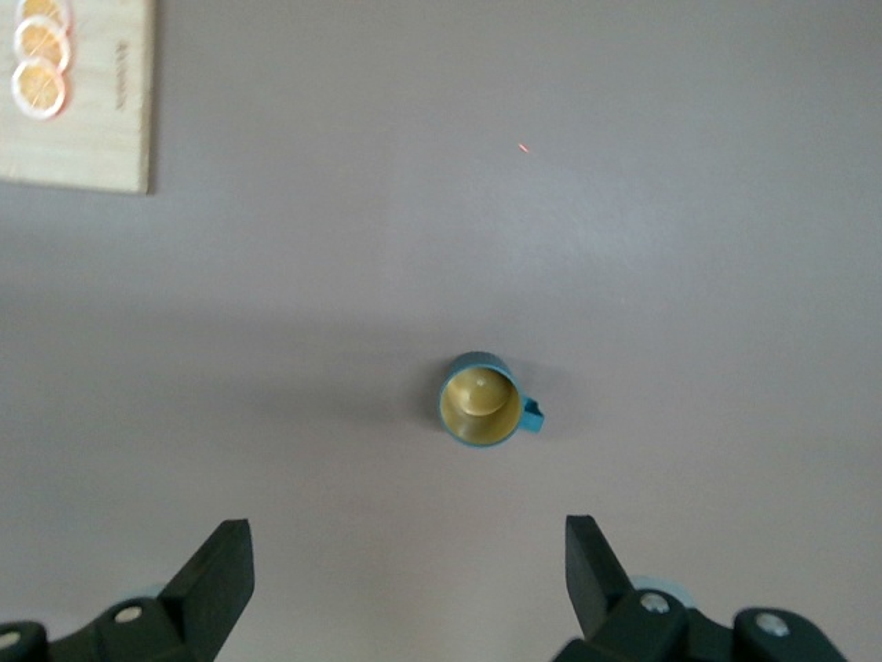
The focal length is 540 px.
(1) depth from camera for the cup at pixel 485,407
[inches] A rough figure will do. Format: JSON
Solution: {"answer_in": 23}
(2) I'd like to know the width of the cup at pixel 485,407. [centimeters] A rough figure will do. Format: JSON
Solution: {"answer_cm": 9}
